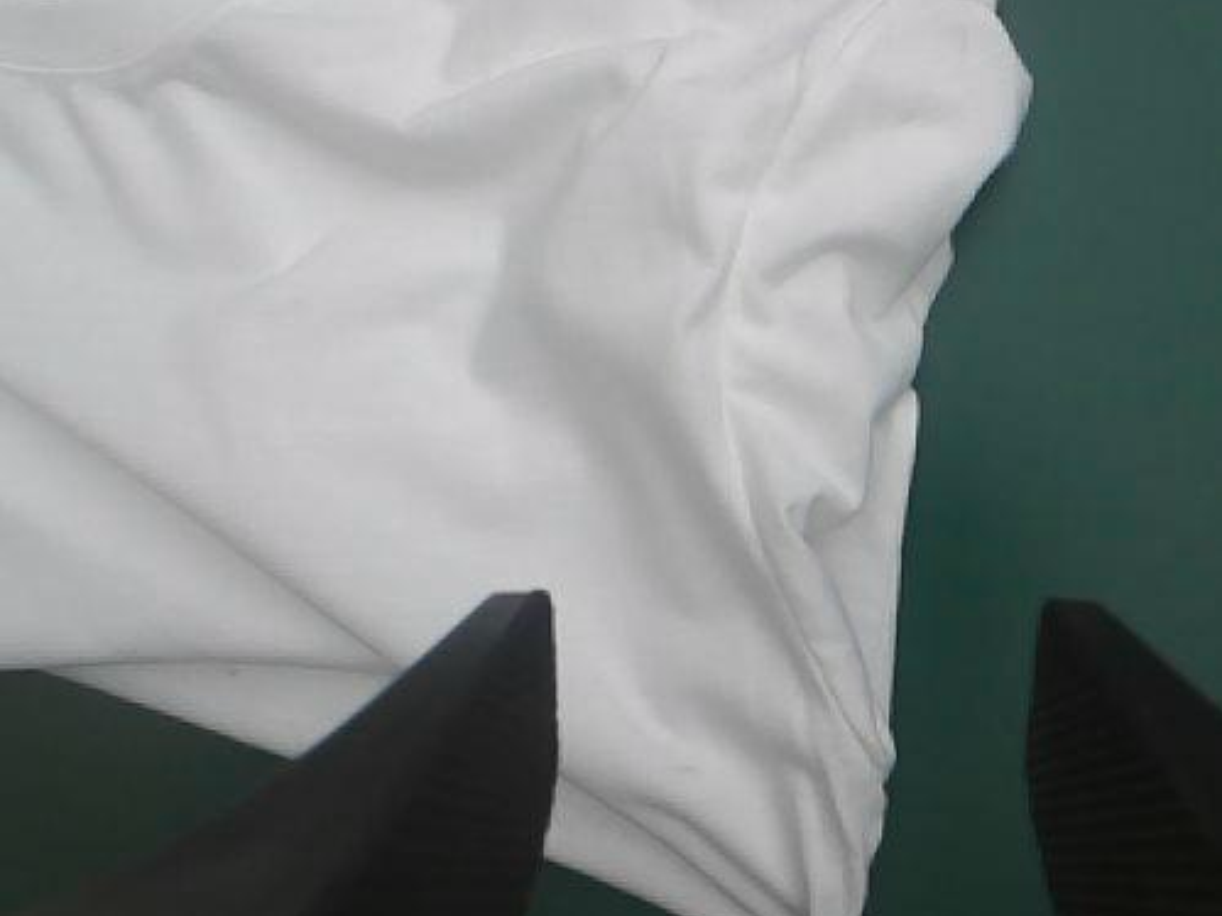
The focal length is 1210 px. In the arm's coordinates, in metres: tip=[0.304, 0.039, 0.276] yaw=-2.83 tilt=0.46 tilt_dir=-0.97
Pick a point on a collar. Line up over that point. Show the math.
Collar: at (123, 3)
Going straight down, the gripper lands at: (884, 547)
Offset right in the image ≈ -0.209 m
Offset up in the image ≈ 0.143 m
Image right, in the arm's axes = (cos(yaw), sin(yaw)) = (cos(-2.83), sin(-2.83)) = (-0.952, -0.307)
Image up, in the arm's axes = (-sin(yaw), cos(yaw)) = (0.307, -0.952)
Move = offset right · image right + offset up · image up = -0.209 · (-0.952, -0.307) + 0.143 · (0.307, -0.952) = (0.243, -0.072) m
Target = tip + move = (0.304, 0.039) + (0.243, -0.072) = (0.547, -0.033) m
Length of the move = √(0.243² + (-0.072)²) = 0.253 m
Already lined up (within 0.02 m)? 0.253 ≥ 0.02, so no
